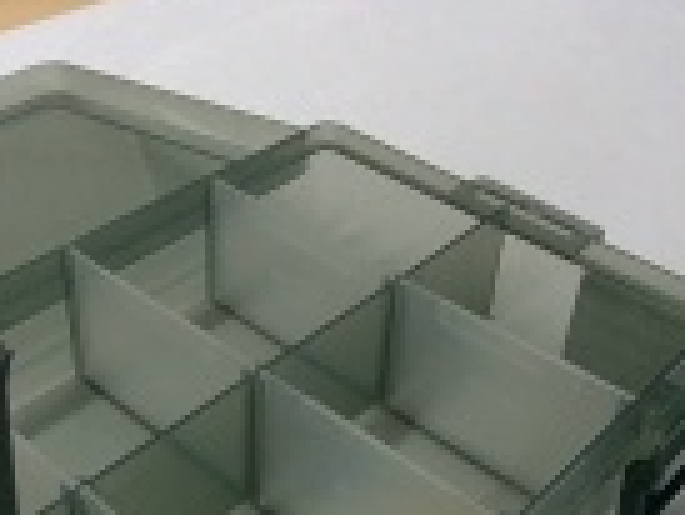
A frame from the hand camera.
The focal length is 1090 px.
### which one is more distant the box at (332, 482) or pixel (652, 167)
pixel (652, 167)

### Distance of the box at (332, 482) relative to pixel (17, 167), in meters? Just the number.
0.199

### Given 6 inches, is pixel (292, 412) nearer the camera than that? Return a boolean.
False

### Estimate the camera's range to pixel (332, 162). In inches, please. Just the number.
12.7

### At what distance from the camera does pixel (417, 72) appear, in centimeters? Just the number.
46.7

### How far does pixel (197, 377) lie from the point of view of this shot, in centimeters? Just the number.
24.8

